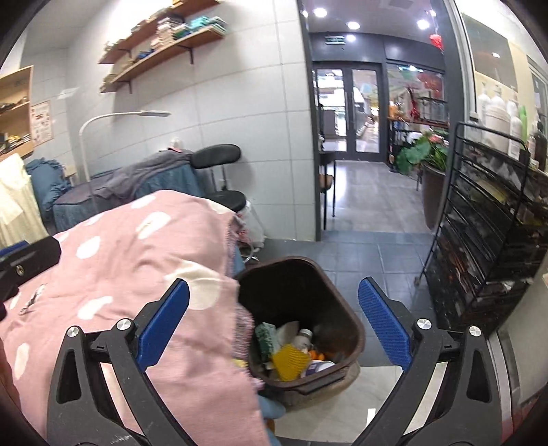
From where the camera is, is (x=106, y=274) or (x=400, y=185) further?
(x=400, y=185)

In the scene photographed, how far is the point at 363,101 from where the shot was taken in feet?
11.063

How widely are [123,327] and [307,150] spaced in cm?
122.3

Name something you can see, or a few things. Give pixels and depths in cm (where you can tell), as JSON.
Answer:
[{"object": "green carton", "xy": [265, 337], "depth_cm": 49.1}, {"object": "poster", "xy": [42, 122]}, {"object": "small white-capped bottle", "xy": [304, 337], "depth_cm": 55.0}, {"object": "small sign", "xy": [334, 41]}, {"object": "pink dotted blanket", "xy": [136, 274], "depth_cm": 22.7}, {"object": "brown trash bin", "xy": [301, 308], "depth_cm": 56.5}]

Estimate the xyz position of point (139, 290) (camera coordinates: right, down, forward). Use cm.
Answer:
(-15.0, 7.5, 19.1)

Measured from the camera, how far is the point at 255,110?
3.664 ft

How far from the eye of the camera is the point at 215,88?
42.97 inches

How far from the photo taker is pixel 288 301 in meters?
0.559

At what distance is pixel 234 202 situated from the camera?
1074 millimetres

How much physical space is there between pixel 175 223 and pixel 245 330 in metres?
0.208

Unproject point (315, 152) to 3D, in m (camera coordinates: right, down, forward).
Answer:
(0.236, -0.402, 1.161)

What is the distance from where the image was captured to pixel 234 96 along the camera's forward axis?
43.20 inches

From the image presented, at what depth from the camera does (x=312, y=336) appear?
1.864 feet

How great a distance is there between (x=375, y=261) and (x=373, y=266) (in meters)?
0.051

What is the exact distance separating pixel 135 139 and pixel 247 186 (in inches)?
43.82

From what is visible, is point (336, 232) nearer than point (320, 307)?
No

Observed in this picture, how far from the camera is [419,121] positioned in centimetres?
290.1

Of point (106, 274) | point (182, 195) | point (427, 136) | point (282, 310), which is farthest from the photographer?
point (427, 136)
